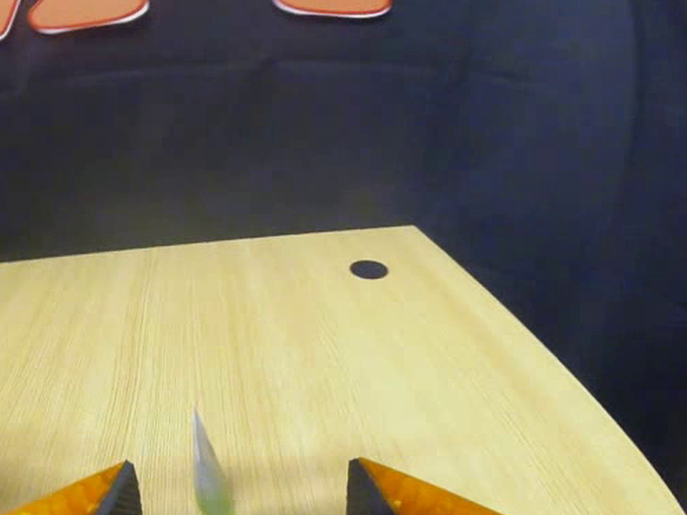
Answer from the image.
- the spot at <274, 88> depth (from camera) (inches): 19.8
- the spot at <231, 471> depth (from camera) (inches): 11.1
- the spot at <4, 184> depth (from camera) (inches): 17.9
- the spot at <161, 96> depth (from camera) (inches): 18.4
